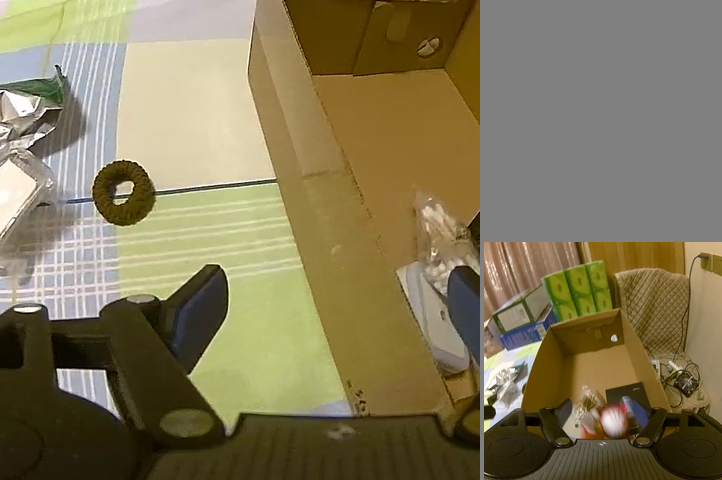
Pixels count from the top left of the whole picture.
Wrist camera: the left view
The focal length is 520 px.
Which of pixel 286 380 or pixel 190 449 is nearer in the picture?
pixel 190 449

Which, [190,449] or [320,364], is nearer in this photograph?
[190,449]

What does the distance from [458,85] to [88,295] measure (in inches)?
15.37

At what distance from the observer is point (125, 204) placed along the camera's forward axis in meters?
0.360

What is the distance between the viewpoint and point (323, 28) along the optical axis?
1.335ft

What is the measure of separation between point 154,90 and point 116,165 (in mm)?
96

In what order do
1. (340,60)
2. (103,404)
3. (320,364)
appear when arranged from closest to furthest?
1. (103,404)
2. (320,364)
3. (340,60)

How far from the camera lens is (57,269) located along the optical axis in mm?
344

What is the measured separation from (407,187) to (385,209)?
0.107ft

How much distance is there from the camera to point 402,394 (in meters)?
0.226

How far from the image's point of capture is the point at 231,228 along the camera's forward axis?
0.374 meters

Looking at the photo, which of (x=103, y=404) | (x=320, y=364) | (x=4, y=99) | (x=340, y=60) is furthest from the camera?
(x=340, y=60)

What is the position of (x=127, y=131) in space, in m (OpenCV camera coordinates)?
(-0.093, -0.085, 0.409)

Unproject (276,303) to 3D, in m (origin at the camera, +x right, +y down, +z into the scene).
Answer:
(0.024, 0.043, 0.346)

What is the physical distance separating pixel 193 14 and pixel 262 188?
223mm

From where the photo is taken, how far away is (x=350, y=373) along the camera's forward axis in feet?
0.962

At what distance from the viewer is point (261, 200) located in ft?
1.271

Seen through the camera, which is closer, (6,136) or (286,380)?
(286,380)

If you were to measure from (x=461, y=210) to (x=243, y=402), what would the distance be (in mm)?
233

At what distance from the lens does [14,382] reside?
73 millimetres

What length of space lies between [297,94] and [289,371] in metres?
0.171

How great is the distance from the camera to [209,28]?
18.95 inches

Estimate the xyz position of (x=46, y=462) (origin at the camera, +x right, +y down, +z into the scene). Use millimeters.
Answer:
(-25, 29, 58)
